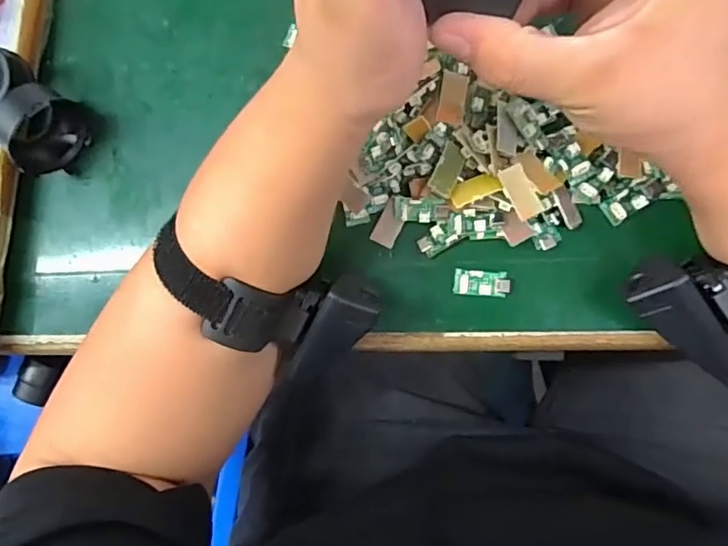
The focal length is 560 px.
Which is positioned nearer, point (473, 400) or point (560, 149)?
point (560, 149)

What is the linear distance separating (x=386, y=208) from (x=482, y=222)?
0.058 meters

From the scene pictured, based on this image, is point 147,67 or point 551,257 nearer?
point 551,257

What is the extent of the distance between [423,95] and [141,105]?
0.186 metres

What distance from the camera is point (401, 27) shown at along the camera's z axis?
0.197 m

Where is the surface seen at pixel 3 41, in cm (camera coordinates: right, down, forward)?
(-24.1, -15.5, 37.0)

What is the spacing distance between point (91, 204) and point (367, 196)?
18.8 cm

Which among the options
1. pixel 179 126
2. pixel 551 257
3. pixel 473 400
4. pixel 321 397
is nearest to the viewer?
pixel 551 257

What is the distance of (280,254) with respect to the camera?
0.844ft

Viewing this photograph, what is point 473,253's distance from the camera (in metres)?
0.340

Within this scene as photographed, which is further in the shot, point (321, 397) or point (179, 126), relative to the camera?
point (321, 397)

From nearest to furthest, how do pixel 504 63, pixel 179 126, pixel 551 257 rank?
pixel 504 63, pixel 551 257, pixel 179 126

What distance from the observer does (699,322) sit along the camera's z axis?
0.281 metres

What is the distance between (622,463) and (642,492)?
0.037 metres

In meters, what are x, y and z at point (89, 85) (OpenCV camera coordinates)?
(-0.185, -0.126, 0.374)

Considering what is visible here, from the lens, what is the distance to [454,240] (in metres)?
0.332

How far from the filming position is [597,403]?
0.495 m

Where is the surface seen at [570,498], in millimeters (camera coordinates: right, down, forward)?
(136, 149, 368)

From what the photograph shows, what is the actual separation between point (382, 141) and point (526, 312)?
132 millimetres

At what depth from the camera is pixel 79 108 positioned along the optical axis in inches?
14.65

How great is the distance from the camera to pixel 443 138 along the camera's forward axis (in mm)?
321

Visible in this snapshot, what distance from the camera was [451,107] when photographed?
1.078ft

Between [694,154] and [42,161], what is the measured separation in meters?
0.365
